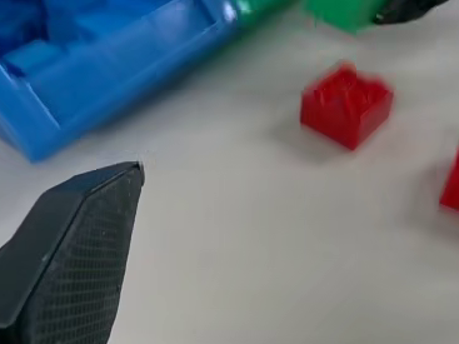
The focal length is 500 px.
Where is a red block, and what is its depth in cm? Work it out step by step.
Position in the image: (347, 105)
Edge pixels: (312, 86), (380, 124)
Span in the image = √((380 - 312)² + (124 - 86)²) = 78 px
Actual span ≈ 3.7 cm
Distance from the camera = focal length · actual span / span in the image = 500 · 3.7 / 78 = 23.7 cm
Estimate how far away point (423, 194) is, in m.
0.206
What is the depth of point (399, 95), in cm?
25.1
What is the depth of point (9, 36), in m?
0.247
